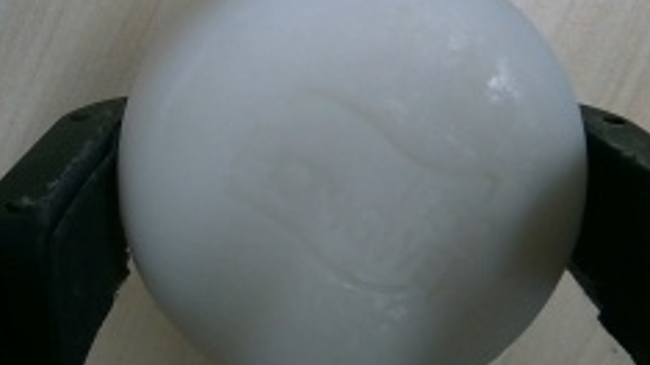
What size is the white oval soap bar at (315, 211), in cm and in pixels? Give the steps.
Actual span ~ 6.0 cm
Edge pixels: (190, 337), (515, 12)
Span in the image = sqrt((515 - 190)**2 + (337 - 12)**2) = 460 px
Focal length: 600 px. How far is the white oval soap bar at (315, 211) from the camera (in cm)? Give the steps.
Distance from the camera = focal length * actual span / span in the image = 600 * 6.0 / 460 = 7.8 cm
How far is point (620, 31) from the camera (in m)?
0.14
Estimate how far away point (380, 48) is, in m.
0.07
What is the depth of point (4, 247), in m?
0.07
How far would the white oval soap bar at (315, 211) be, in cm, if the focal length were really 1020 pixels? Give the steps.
Distance from the camera = focal length * actual span / span in the image = 1020 * 6.0 / 460 = 13.3 cm
